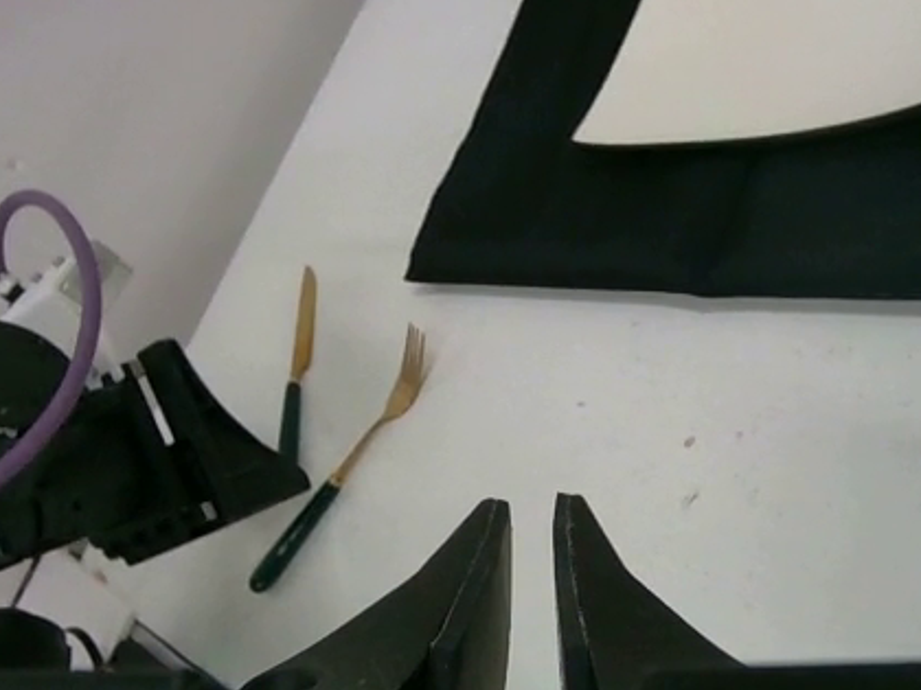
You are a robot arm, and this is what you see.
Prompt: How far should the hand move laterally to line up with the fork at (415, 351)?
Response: Left by 84 mm.

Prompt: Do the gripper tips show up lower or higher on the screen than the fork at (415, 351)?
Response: Lower.

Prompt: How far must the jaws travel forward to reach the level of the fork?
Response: 285 mm.

